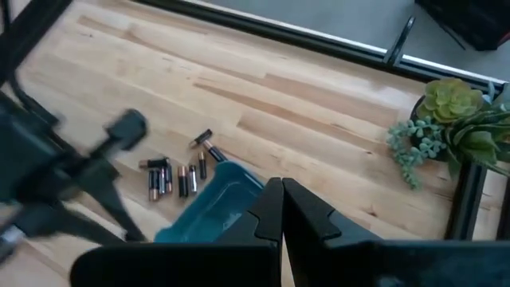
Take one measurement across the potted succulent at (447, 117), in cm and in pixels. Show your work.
True size ≈ 12.4 cm
Edges: (442, 79), (456, 175)
Size in the image = √((456 − 442)² + (175 − 79)²) = 97 px
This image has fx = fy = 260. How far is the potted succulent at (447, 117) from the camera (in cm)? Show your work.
Distance = focal length × true size / size in the image = 260 × 12.4 / 97 = 33.2 cm
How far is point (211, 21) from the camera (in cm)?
51.7
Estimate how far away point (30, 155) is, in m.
0.194
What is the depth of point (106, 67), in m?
0.519
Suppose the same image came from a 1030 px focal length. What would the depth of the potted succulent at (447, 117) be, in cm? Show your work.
Distance = focal length × true size / size in the image = 1030 × 12.4 / 97 = 131.7 cm
